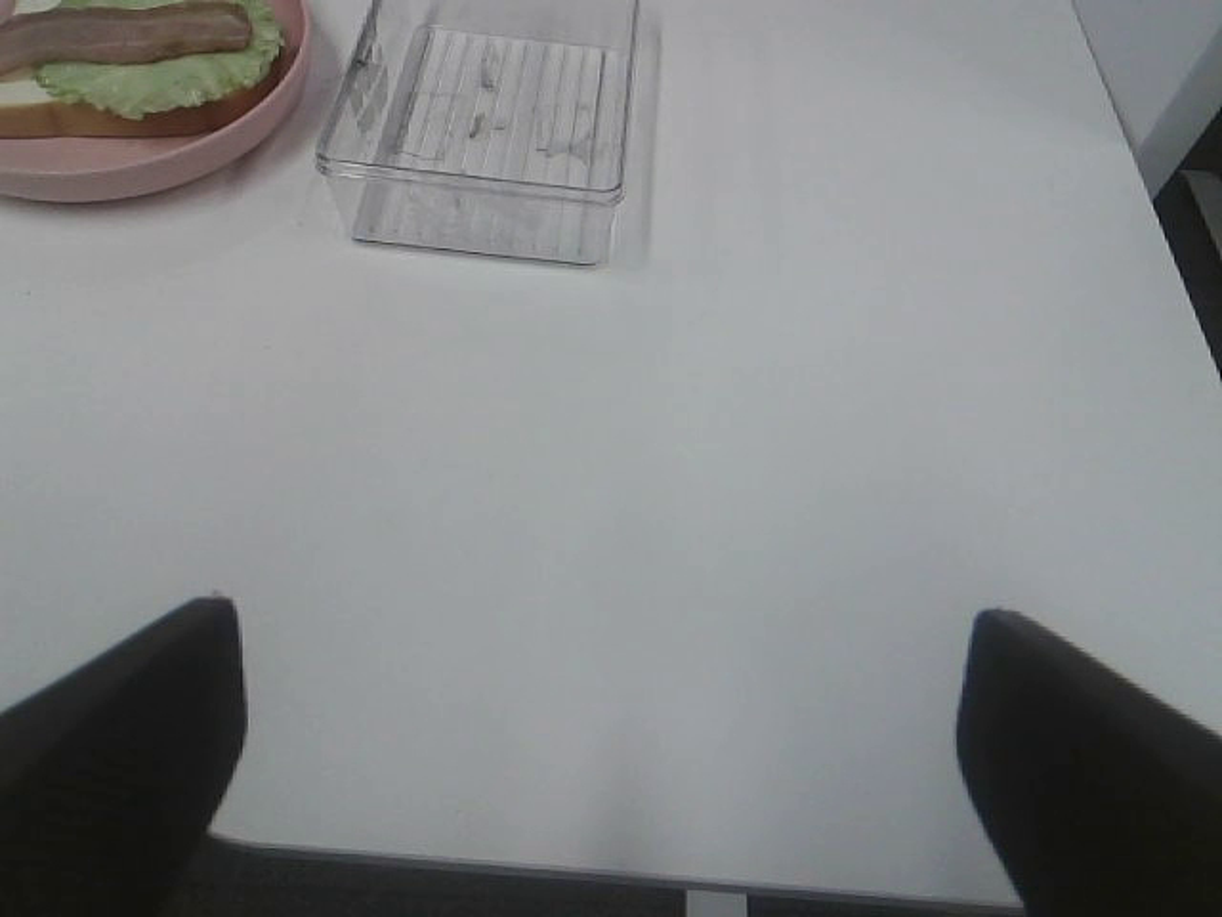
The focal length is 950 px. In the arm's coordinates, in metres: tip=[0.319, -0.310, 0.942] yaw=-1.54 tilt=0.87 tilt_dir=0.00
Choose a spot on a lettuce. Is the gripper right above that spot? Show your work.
Lettuce: at (134, 90)
Spot straight below the gripper: (573, 843)
Offset right in the picture: about -0.207 m
Offset up in the picture: about 0.325 m
Picture right, in the arm's axes = (cos(yaw), sin(yaw)) = (cos(-1.54), sin(-1.54)) = (0.031, -1.000)
Picture up, in the arm's axes = (-sin(yaw), cos(yaw)) = (1.000, 0.031)
Move = offset right * picture right + offset up * picture up = -0.207 * (0.031, -1.000) + 0.325 * (1.000, 0.031) = (0.319, 0.217) m
Target = tip + move = (0.319, -0.310) + (0.319, 0.217) = (0.638, -0.093) m
Distance to move = sqrt(0.319^2 + 0.217^2) = 0.386 m
Lined up (within 0.02 m)? 0.386 >= 0.02, so no
